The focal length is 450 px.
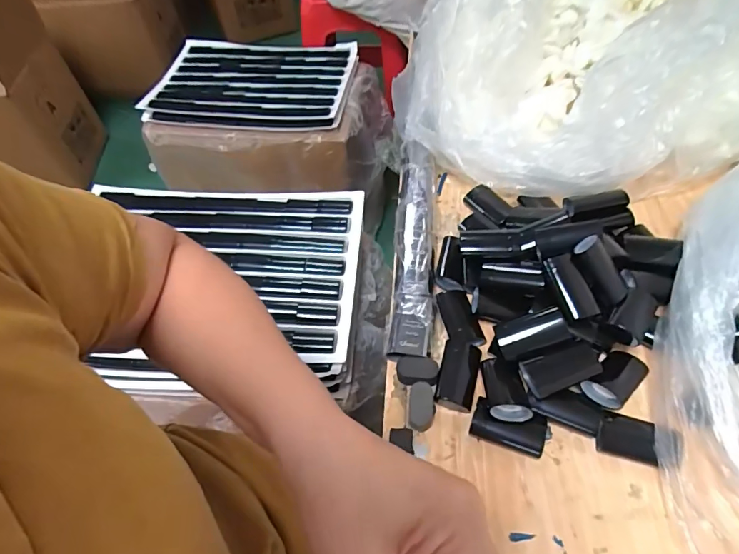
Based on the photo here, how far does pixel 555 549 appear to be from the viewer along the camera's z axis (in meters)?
0.329

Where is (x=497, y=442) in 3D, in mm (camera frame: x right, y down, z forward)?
(105, 137, 372)

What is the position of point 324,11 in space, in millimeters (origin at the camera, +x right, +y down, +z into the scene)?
(-139, -816, 1391)

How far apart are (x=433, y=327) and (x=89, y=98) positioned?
1.883 metres

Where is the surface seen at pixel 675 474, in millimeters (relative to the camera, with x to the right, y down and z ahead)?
(228, 147, 337)

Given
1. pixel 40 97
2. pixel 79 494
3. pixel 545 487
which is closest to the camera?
pixel 79 494

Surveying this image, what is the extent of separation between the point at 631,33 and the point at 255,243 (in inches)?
22.72

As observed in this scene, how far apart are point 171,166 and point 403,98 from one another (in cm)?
78.4

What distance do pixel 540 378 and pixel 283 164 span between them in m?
0.904

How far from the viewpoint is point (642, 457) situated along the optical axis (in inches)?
14.18

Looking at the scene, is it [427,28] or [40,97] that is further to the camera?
[40,97]

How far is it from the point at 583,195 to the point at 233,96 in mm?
965

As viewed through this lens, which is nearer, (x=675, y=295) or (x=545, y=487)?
(x=545, y=487)

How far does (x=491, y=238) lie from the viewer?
1.475 ft

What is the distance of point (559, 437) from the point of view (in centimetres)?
37.3

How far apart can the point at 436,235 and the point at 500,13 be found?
28.8cm

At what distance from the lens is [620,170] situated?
1.488ft

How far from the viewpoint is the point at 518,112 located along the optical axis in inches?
22.83

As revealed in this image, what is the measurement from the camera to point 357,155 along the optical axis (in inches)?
45.28

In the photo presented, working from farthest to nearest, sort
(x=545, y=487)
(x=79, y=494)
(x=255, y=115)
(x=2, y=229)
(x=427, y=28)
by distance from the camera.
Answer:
(x=255, y=115) → (x=427, y=28) → (x=545, y=487) → (x=2, y=229) → (x=79, y=494)

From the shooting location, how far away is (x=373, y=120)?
4.174 feet

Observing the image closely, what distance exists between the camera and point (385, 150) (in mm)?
684
